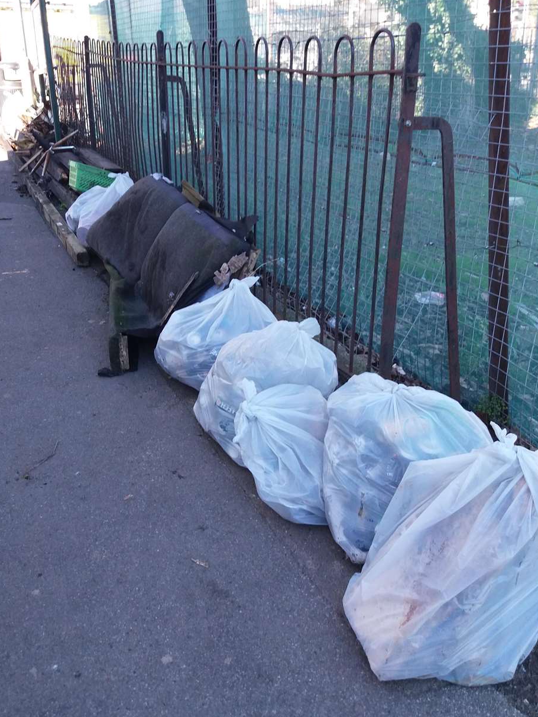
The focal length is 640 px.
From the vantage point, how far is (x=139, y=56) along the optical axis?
19.0 ft

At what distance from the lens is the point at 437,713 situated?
1935 millimetres

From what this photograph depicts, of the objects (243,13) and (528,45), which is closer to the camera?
(528,45)

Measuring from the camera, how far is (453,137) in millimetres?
2871

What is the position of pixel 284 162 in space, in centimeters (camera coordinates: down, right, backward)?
(-147, 12, -478)

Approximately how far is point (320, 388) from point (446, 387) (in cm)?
70

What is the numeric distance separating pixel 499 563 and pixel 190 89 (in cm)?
428

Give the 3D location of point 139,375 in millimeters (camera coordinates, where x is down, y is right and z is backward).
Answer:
(101, -787, -3889)

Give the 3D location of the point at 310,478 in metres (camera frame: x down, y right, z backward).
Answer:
(0.49, 0.17, -2.67)

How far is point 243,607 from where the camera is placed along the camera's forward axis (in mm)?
2305

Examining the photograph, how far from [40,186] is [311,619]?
300 inches

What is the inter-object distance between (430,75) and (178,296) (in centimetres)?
186

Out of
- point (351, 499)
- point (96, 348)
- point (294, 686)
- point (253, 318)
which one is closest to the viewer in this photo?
point (294, 686)

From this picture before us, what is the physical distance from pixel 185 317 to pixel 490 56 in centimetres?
199

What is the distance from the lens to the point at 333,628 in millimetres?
2224

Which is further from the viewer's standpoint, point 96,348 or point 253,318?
point 96,348

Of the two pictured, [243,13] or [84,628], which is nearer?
[84,628]

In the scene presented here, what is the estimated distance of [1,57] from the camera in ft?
48.5

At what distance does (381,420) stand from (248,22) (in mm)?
3565

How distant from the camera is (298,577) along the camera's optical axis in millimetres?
2434

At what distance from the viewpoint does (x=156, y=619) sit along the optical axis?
7.34ft

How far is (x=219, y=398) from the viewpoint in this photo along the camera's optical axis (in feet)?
10.2

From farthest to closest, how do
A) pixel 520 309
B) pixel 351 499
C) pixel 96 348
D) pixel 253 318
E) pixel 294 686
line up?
pixel 96 348, pixel 253 318, pixel 520 309, pixel 351 499, pixel 294 686
